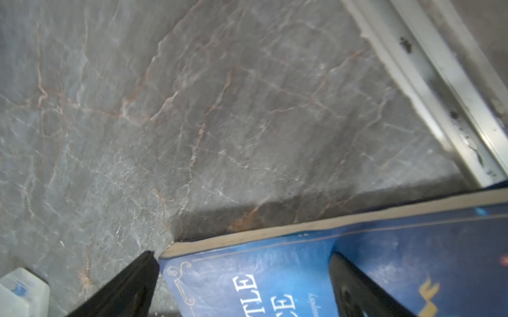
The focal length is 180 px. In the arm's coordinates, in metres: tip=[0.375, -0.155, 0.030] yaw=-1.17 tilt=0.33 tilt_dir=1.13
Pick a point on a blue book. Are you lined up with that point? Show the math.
Blue book: at (274, 274)
Where the gripper would land: (243, 253)
Gap right in the image ≈ 0.017 m
Gap up in the image ≈ -0.011 m
Image right, in the arm's axes = (cos(yaw), sin(yaw)) = (cos(-1.17), sin(-1.17)) = (0.390, -0.921)
Image up, in the arm's axes = (-sin(yaw), cos(yaw)) = (0.921, 0.390)
Move = gap right × image right + gap up × image up = 0.017 × (0.390, -0.921) + (-0.011) × (0.921, 0.390) = (-0.004, -0.020) m
Target = tip + move = (0.375, -0.155) + (-0.004, -0.020) = (0.371, -0.175) m
Length of the move = √((-0.004)² + (-0.020)²) = 0.02040 m
Lined up (within 0.02 m)? 0.02040 ≥ 0.02, so no
